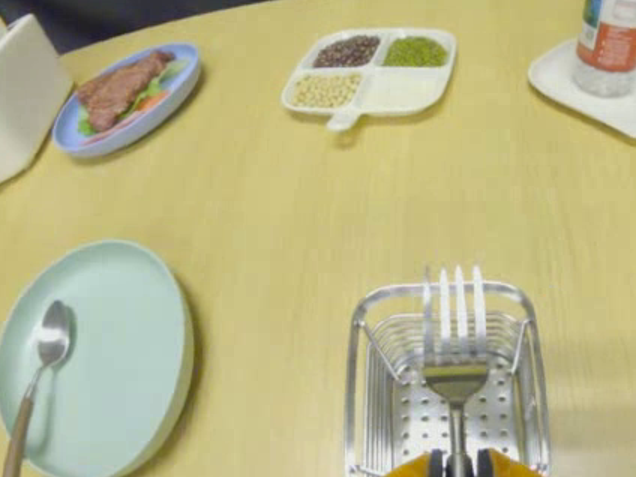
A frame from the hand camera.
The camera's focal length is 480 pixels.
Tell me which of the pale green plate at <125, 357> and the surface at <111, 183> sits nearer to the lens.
The pale green plate at <125, 357>.
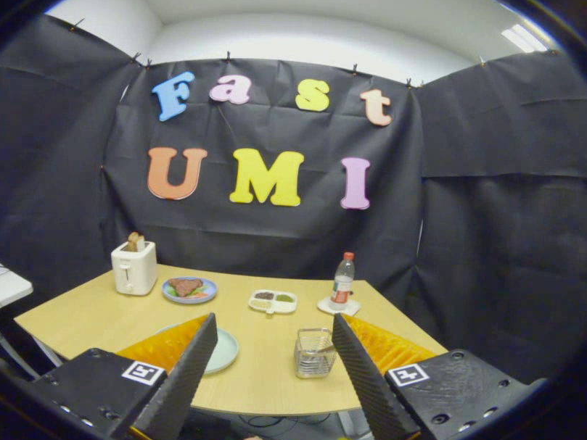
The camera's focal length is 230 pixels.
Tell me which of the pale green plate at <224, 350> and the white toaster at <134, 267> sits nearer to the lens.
The pale green plate.
